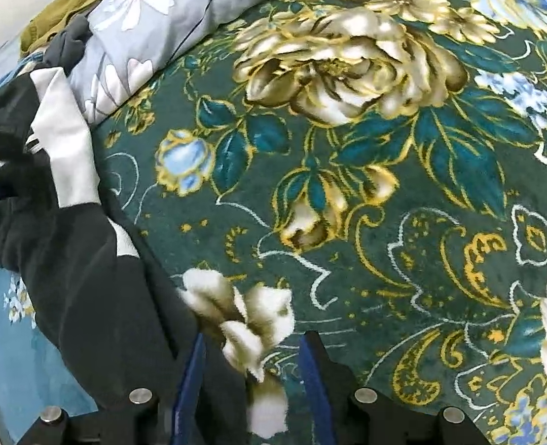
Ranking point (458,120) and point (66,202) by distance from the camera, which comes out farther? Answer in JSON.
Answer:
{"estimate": "point (66,202)"}
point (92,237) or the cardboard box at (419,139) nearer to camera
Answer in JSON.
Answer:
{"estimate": null}
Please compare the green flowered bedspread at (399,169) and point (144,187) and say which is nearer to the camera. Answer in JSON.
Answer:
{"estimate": "green flowered bedspread at (399,169)"}
